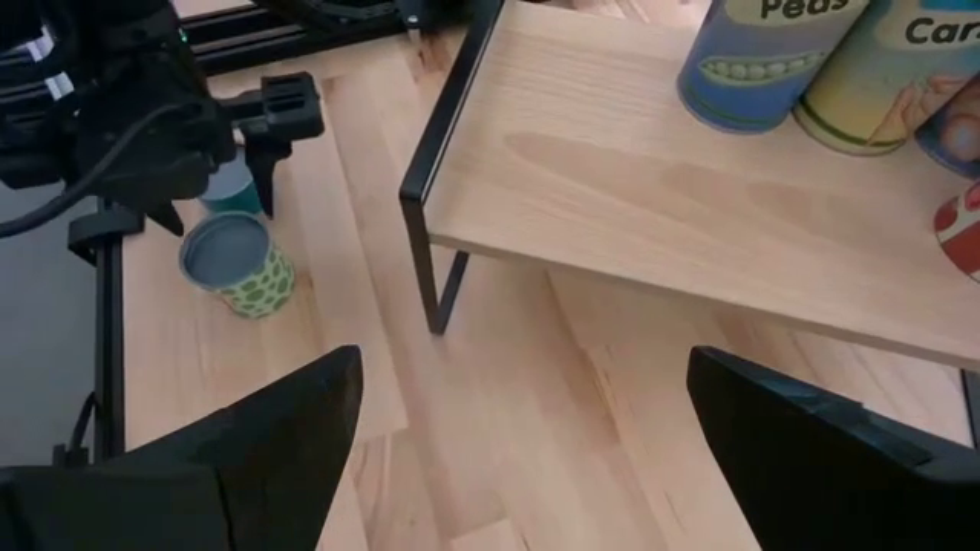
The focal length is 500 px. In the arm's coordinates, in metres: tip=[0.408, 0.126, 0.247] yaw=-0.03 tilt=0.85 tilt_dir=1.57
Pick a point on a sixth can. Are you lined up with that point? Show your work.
Sixth can: at (238, 264)
Going straight down, the gripper lands at: (513, 484)
Offset right in the image ~ -0.201 m
Offset up in the image ~ 0.145 m
Image right, in the arm's axes = (cos(yaw), sin(yaw)) = (cos(-0.03), sin(-0.03)) = (1.000, -0.030)
Image up, in the arm's axes = (-sin(yaw), cos(yaw)) = (0.030, 1.000)
Move = offset right * image right + offset up * image up = -0.201 * (1.000, -0.030) + 0.145 * (0.030, 1.000) = (-0.197, 0.151) m
Goal = tip + move = (0.408, 0.126) + (-0.197, 0.151) = (0.211, 0.277) m
Length of the move = sqrt((-0.197)**2 + 0.151**2) = 0.248 m
Lined up (within 0.02 m)? 0.248 >= 0.02, so no
